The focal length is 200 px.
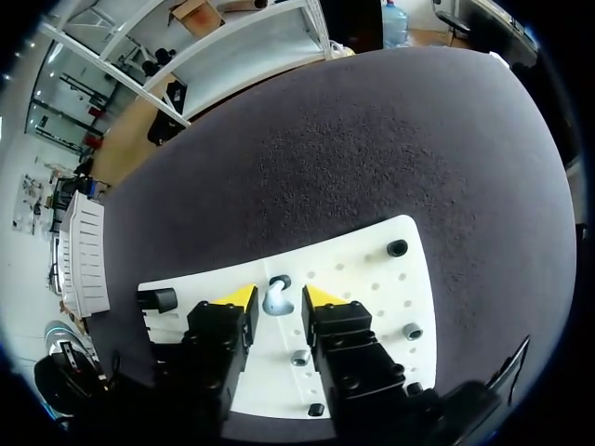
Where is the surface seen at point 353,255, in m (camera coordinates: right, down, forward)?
(0.045, 0.026, 0.124)

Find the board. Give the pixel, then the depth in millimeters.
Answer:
(373,278), 117 millimeters

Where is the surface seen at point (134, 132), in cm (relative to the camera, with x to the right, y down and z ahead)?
(-196.3, -109.5, 181.1)

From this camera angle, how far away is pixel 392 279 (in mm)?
113

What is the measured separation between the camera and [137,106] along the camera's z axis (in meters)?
2.038

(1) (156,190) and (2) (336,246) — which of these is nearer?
(2) (336,246)

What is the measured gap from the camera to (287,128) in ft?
0.545

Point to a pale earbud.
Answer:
[276, 295]

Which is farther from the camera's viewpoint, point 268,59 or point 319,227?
point 268,59

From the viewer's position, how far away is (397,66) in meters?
0.142

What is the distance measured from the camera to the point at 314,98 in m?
0.164

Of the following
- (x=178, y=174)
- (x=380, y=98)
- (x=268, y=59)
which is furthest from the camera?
(x=268, y=59)

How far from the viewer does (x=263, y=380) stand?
12.3 cm

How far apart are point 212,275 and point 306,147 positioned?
0.442 ft

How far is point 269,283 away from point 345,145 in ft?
0.397

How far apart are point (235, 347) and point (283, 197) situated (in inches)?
4.56

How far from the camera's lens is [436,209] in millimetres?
115

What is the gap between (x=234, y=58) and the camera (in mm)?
1141

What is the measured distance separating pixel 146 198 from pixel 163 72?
1.109 m
